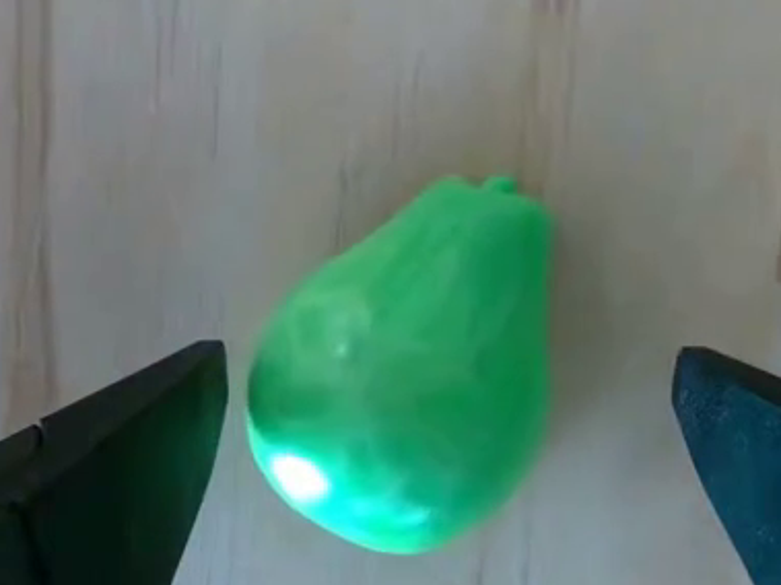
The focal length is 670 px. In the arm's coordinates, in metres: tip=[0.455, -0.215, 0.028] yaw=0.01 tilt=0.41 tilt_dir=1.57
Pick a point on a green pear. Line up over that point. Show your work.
Green pear: pixel (406, 388)
Where the gripper would land: (451, 385)
Offset right in the image ≈ -0.008 m
Offset up in the image ≈ 0.002 m
Image right, in the arm's axes = (cos(yaw), sin(yaw)) = (cos(0.01), sin(0.01)) = (1.000, 0.010)
Image up, in the arm's axes = (-sin(yaw), cos(yaw)) = (-0.010, 1.000)
Move = offset right × image right + offset up × image up = -0.008 × (1.000, 0.010) + 0.002 × (-0.010, 1.000) = (-0.008, 0.002) m
New position = tip + move = (0.455, -0.215) + (-0.008, 0.002) = (0.447, -0.213) m
Length of the move = √((-0.008)² + 0.002²) = 0.008 m
Lined up to begin with (within 0.02 m)? 0.008 < 0.02, so yes
